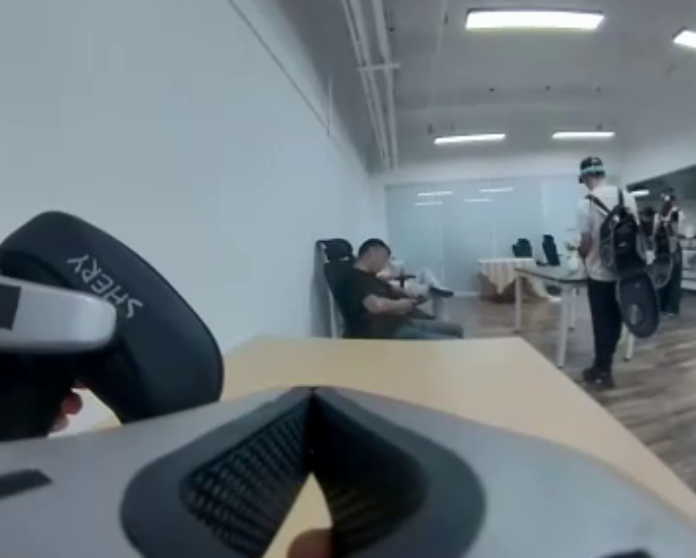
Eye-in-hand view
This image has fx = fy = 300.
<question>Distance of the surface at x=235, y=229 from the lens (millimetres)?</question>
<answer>1054 mm.</answer>
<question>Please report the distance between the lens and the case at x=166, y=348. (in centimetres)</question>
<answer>13.1 cm.</answer>
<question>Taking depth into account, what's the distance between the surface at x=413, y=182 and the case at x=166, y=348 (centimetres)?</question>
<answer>518.4 cm.</answer>
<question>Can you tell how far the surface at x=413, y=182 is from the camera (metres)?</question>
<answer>4.886 m.</answer>
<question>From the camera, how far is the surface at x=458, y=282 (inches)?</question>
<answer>195.5 in.</answer>
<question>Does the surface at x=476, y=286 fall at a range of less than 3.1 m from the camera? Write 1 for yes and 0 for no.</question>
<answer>0</answer>
